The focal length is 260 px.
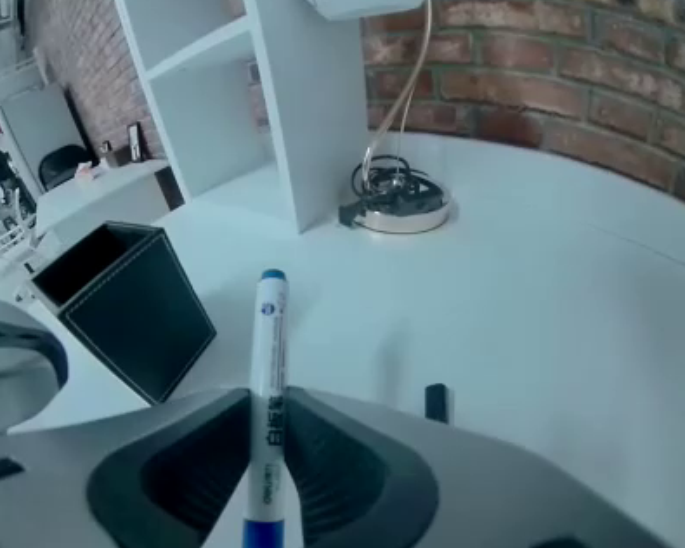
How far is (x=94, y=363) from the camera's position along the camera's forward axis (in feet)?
0.609

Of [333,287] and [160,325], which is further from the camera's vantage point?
[333,287]

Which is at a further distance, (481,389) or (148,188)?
(148,188)

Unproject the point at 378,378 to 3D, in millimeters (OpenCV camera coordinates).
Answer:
(29, 78, 194)

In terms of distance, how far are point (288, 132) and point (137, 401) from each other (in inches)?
12.10

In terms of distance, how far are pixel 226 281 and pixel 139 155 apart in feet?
3.997

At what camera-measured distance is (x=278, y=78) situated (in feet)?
0.729

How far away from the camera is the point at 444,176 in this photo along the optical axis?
16.28 inches

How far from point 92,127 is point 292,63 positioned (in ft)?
6.941

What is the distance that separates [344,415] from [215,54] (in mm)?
436

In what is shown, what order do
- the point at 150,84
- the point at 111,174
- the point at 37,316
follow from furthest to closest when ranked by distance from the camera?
the point at 111,174
the point at 150,84
the point at 37,316

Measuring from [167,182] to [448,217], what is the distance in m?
1.177

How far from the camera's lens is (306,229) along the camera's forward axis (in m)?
0.348

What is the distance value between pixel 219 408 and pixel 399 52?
21.47 inches

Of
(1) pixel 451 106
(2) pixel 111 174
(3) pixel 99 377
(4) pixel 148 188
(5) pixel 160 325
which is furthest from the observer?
(2) pixel 111 174

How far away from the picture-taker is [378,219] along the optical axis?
0.326m

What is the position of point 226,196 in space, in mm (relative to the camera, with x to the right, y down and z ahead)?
(-205, -141, 426)

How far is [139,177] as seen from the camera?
2.544ft

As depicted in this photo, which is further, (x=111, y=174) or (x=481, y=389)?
(x=111, y=174)

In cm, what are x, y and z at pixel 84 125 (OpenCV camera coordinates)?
(-196.8, -120.4, 123.7)

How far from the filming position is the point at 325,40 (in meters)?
0.261

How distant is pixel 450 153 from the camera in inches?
15.49

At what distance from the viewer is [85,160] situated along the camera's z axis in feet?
4.295
